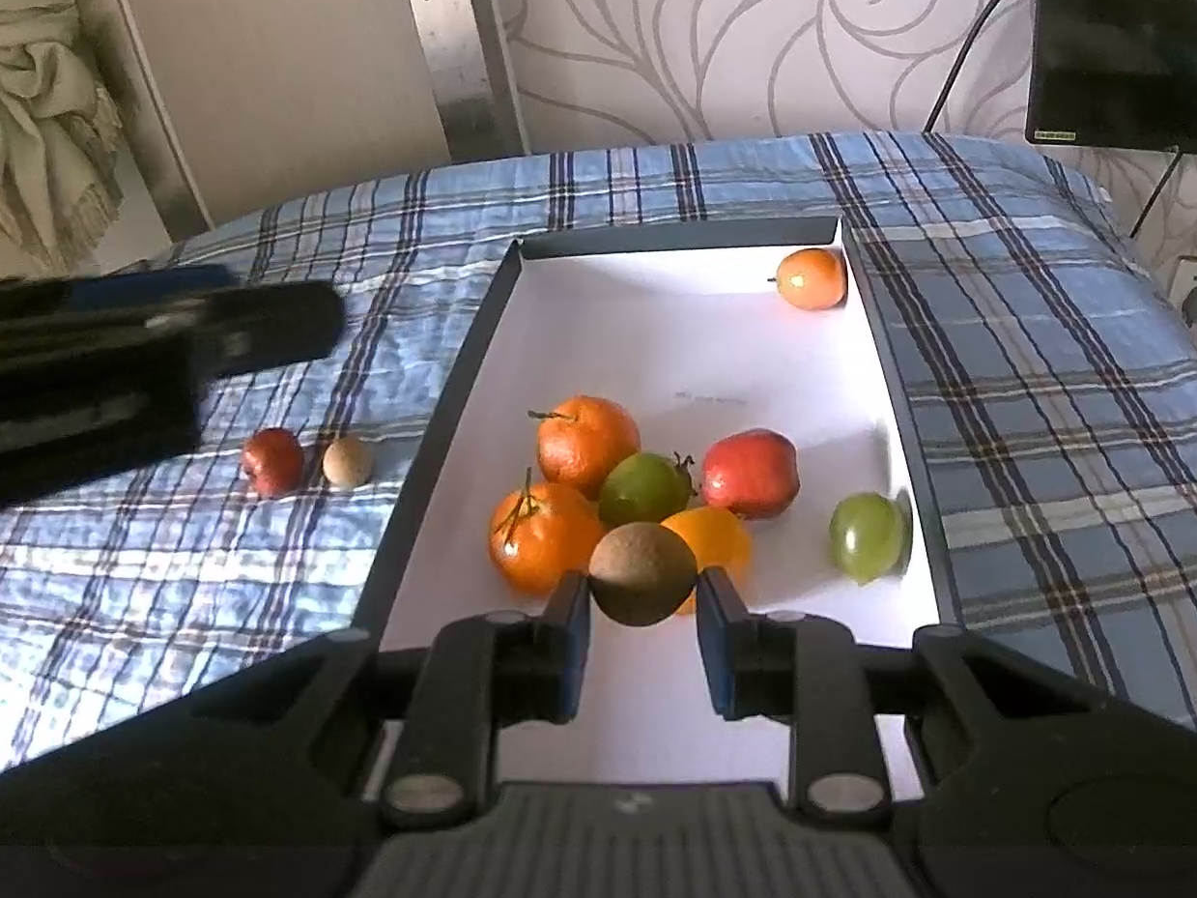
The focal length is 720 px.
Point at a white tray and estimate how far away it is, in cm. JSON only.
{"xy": [693, 338], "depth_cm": 34.0}
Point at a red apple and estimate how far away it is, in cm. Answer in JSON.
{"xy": [752, 469], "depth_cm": 23.8}
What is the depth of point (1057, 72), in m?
0.472
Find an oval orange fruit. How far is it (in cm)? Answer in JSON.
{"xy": [811, 277], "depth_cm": 33.6}
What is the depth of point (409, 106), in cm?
55.4
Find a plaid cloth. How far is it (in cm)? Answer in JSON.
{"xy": [1133, 535], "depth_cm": 22.2}
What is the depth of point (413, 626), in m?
0.221
